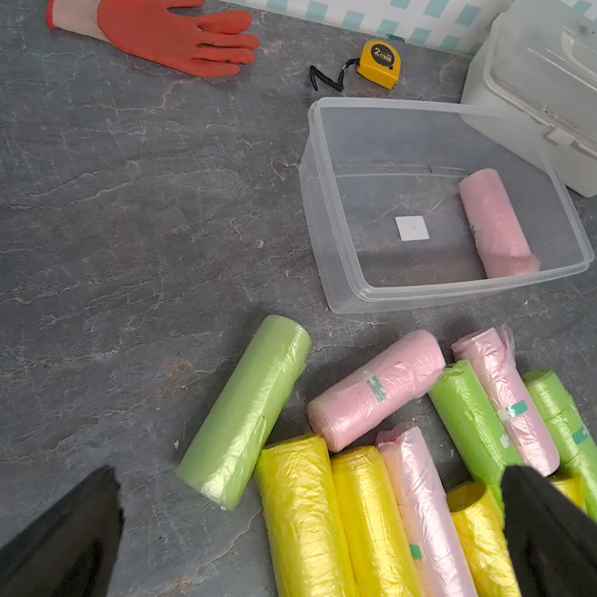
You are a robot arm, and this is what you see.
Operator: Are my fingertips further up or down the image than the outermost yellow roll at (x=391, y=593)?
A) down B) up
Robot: B
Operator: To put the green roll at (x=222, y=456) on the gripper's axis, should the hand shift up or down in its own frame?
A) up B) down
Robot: B
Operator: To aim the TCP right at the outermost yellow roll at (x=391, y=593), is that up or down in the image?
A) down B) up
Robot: A
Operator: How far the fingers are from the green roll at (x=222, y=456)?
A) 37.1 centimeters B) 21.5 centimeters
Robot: B
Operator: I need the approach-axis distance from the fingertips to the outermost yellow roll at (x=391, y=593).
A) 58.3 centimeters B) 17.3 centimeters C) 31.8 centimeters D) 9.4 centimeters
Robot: D
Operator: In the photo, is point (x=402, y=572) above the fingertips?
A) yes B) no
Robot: B
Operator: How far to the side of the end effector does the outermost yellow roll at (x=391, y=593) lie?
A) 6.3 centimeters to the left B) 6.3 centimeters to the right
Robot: B
